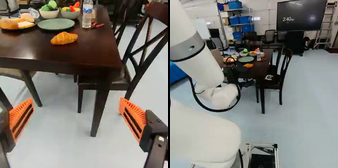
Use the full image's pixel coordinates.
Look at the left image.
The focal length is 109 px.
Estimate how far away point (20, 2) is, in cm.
375.4
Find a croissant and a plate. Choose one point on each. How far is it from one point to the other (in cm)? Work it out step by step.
Croissant: pixel (63, 38), depth ≈ 52.2 cm
Plate: pixel (56, 24), depth ≈ 77.1 cm
Difference across the image ≈ 21.2 cm
Depth difference = 77.1 − 52.2 = 24.9 cm
Total distance = √(difference across the image² + depth difference²) = √(21.2² + 24.9²) = 32.7 cm
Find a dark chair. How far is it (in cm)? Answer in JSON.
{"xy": [166, 14], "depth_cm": 52.3}
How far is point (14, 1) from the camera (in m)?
3.90
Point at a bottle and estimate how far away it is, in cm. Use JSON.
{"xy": [87, 10], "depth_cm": 64.9}
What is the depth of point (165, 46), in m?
2.09
